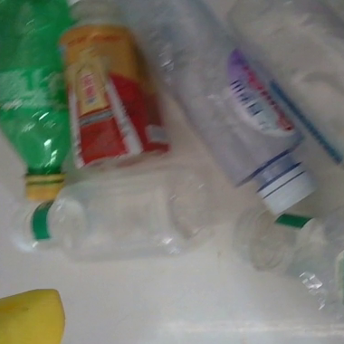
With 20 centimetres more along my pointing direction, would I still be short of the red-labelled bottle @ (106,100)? Nope
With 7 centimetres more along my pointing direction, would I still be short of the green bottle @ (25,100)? Yep
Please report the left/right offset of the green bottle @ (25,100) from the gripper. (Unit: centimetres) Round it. 14 centimetres to the left
